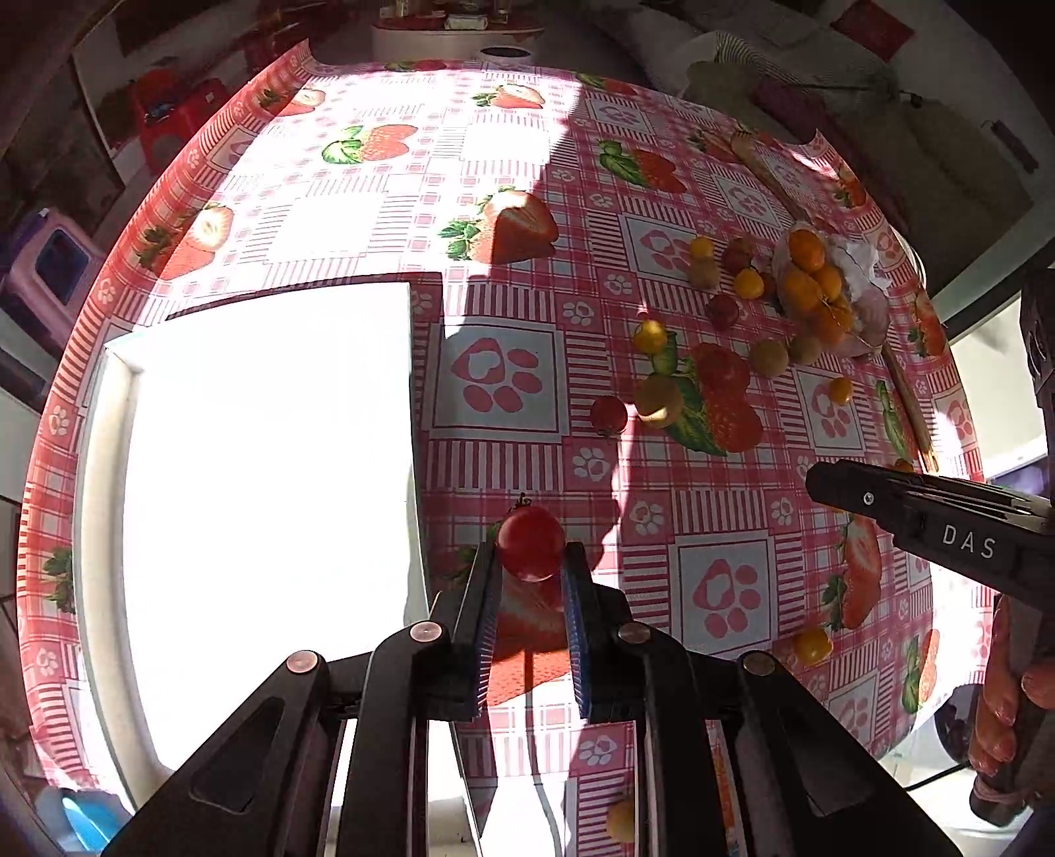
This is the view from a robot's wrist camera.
### Give me the width of the red cherry tomato @ <529, 536>, please. Reply in plain English.
Something like 0.020 m.

### Depth-wise, which is further back, the red cherry tomato @ <529, 536> or the small red fruit @ <606, 412>? Reply in plain English.
That's the small red fruit.

